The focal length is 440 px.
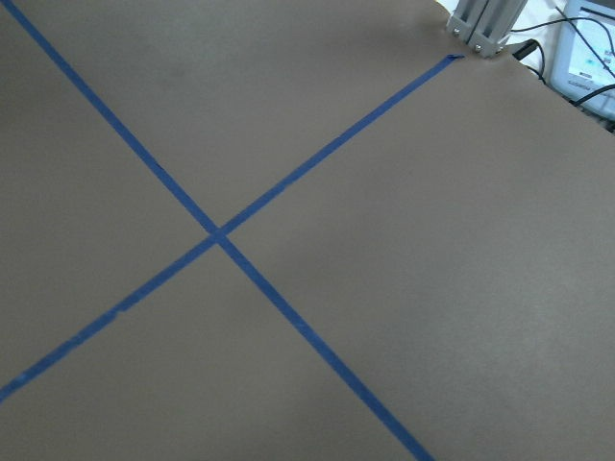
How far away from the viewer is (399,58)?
512 millimetres

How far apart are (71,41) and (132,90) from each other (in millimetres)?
100

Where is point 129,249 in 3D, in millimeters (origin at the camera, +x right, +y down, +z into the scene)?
(-156, 18, 386)

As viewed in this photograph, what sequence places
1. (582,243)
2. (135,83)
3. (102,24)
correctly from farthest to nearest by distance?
(102,24), (135,83), (582,243)

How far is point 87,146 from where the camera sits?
428mm

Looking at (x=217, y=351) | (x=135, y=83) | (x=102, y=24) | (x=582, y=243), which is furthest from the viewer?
(x=102, y=24)

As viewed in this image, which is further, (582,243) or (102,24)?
(102,24)

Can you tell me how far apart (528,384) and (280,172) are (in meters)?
0.285

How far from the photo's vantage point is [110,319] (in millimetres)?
359

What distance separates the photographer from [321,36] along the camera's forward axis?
1.699 feet

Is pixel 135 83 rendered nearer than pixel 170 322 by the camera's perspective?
No

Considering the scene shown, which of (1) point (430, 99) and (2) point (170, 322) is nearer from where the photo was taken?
(2) point (170, 322)

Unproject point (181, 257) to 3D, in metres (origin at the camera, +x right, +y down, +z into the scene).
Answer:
(-0.111, 0.025, 0.386)

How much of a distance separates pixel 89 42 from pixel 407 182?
37.7 cm

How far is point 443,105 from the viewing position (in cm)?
48.7

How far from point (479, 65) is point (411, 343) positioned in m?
0.341

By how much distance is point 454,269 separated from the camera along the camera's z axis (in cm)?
40.2

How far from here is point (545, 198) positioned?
0.443m

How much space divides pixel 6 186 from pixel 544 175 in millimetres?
520

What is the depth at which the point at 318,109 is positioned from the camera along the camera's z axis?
0.470 m

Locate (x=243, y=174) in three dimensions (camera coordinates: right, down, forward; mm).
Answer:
(-63, -53, 428)

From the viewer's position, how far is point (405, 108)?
1.576 feet

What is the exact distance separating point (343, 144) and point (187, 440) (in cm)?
30.0
